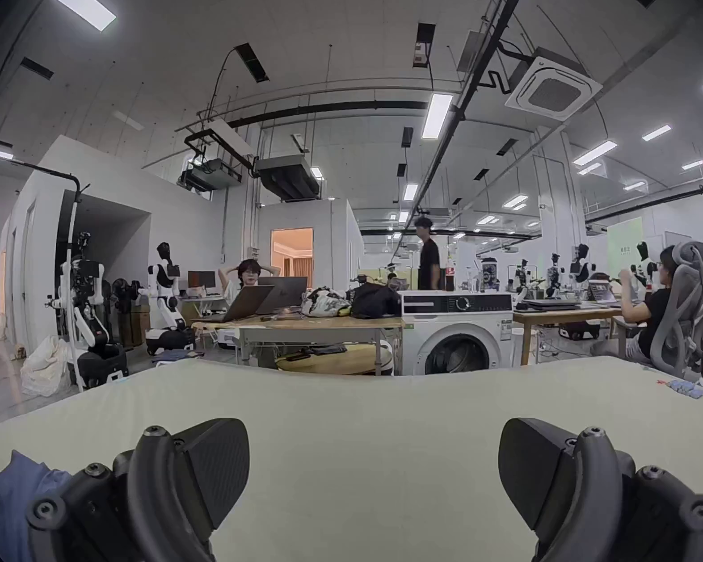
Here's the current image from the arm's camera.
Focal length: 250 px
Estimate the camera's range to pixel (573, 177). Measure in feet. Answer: Roughly 15.4 feet from the viewpoint.
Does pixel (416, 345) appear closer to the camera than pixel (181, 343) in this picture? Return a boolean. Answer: true
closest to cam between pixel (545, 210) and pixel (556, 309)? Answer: I'd say pixel (556, 309).
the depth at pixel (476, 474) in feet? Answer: Approximately 1.0 feet.
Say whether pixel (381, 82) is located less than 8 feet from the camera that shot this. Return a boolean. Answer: false
